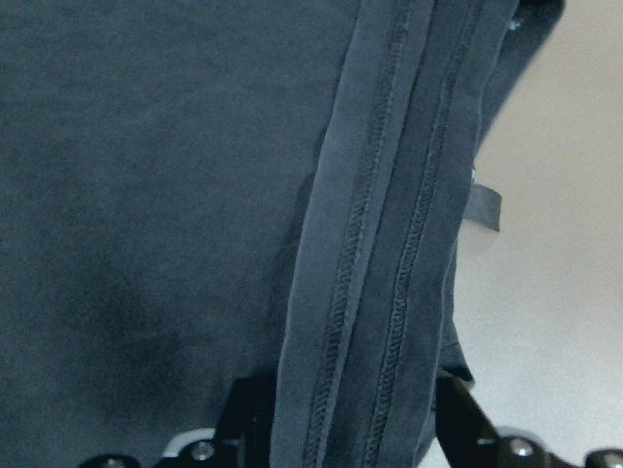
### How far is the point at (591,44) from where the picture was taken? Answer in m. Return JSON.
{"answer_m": 0.273}

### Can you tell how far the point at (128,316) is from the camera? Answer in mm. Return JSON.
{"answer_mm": 158}

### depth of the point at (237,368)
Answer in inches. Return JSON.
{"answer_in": 6.3}

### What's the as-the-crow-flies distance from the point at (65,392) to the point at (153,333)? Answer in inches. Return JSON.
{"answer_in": 1.3}

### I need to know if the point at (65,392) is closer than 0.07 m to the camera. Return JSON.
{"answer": false}

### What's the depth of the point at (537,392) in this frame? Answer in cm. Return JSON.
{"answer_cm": 20.2}

